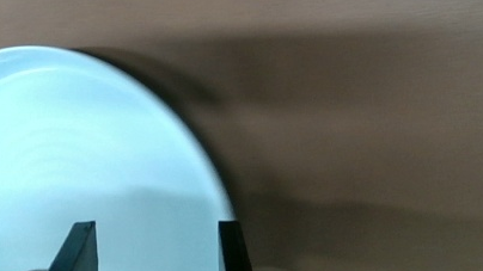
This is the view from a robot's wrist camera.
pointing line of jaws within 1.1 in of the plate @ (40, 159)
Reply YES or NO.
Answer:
NO
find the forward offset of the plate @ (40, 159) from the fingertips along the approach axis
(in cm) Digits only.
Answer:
4.6
